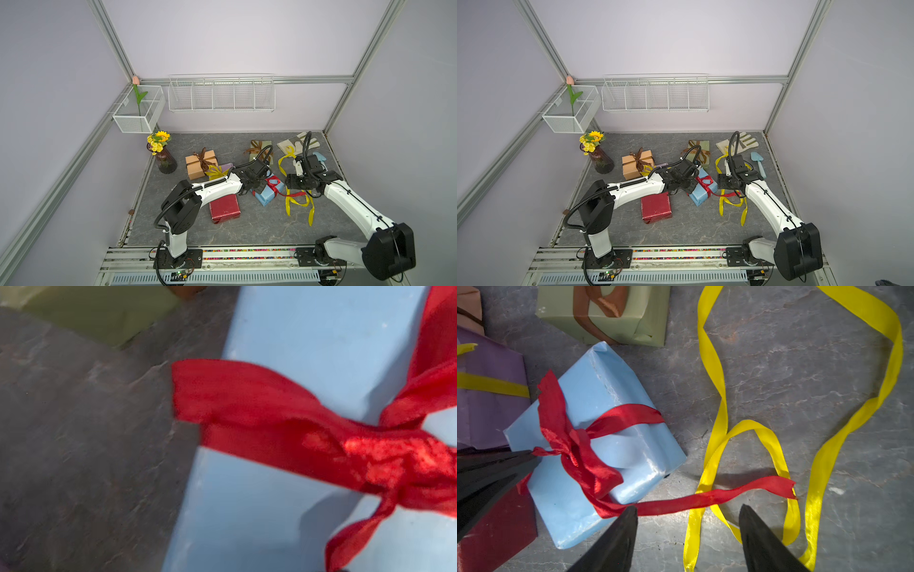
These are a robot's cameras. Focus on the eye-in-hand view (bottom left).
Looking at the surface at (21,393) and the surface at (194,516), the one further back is the surface at (21,393).
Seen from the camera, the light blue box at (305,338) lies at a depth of 10.0 centimeters.
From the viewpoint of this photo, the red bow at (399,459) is 8.6 centimeters away.
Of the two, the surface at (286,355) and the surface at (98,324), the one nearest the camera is the surface at (286,355).
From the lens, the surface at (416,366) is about 9.0 centimeters away.
